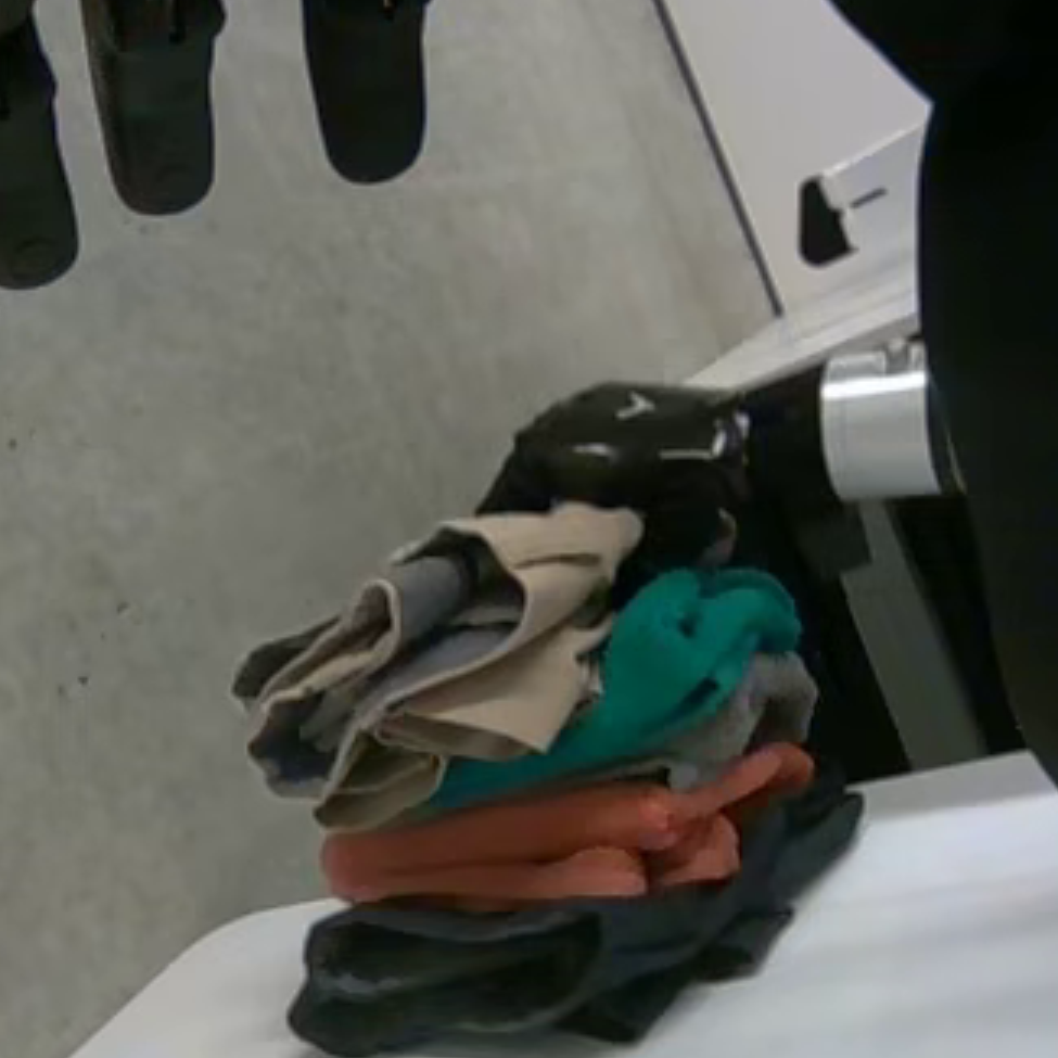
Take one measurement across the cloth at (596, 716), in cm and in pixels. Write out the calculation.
Actual size ~ 15.9 cm
Edge pixels: (496, 796), (771, 577)
Apparent size = sqrt((771 - 496)**2 + (796 - 577)**2) = 352 px
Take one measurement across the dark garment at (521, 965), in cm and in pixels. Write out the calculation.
Actual size ~ 24.9 cm
Edge pixels: (290, 1025), (791, 897)
Apparent size = sqrt((791 - 290)**2 + (1025 - 897)**2) = 517 px
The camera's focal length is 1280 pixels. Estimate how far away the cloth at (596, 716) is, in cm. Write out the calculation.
Depth = focal length * actual size / apparent size = 1280 * 15.9 / 352 = 57.8 cm
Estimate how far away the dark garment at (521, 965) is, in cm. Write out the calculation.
Depth = focal length * actual size / apparent size = 1280 * 24.9 / 517 = 61.6 cm
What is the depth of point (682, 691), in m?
0.542
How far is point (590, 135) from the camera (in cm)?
203.2
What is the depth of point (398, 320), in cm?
140.6
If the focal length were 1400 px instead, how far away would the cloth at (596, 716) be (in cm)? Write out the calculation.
Depth = focal length * actual size / apparent size = 1400 * 15.9 / 352 = 63.2 cm
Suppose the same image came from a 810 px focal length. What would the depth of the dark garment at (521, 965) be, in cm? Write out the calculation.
Depth = focal length * actual size / apparent size = 810 * 24.9 / 517 = 39.0 cm
